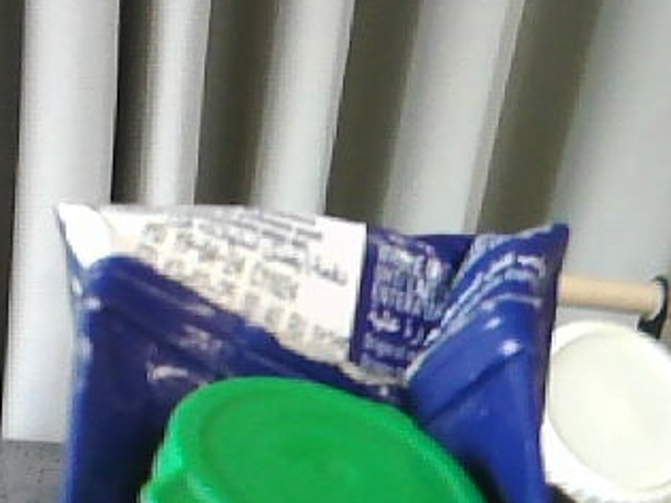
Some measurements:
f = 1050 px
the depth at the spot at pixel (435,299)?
126 millimetres

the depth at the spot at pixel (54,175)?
553 millimetres

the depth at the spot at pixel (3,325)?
614 millimetres

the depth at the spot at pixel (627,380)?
401 millimetres

